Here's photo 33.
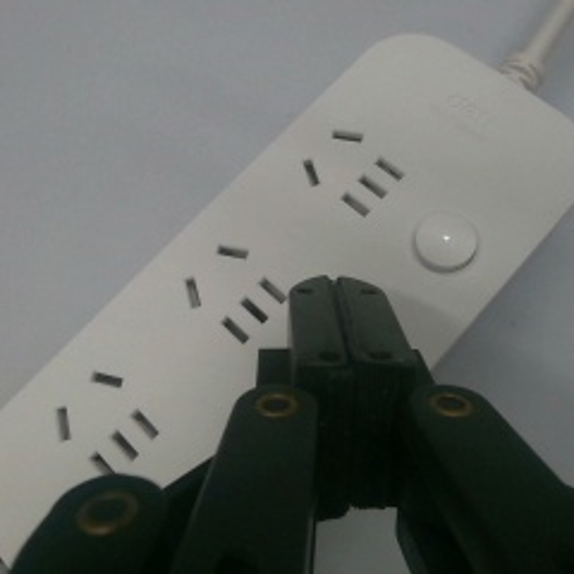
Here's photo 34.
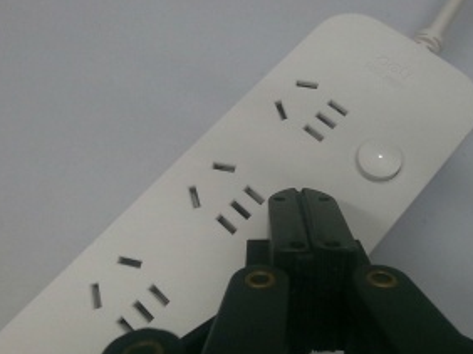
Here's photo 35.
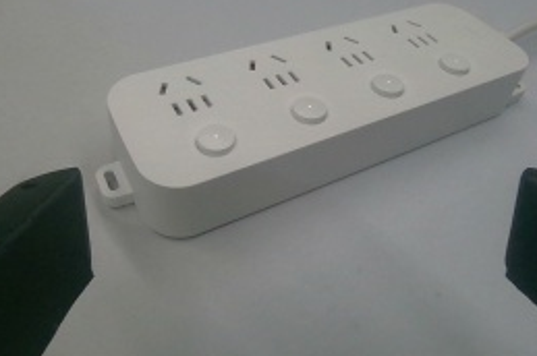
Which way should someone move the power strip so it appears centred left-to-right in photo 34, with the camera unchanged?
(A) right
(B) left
(B)
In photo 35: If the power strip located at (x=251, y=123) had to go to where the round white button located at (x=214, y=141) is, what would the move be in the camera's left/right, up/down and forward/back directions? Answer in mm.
14 millimeters left / 8 millimeters down / 11 millimeters back
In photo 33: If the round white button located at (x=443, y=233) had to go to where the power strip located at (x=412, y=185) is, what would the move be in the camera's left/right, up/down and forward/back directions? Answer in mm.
6 millimeters left / 12 millimeters up / 5 millimeters forward
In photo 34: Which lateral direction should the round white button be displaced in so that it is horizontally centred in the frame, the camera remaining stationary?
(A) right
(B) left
(B)
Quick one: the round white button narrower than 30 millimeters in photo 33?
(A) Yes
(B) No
(A)
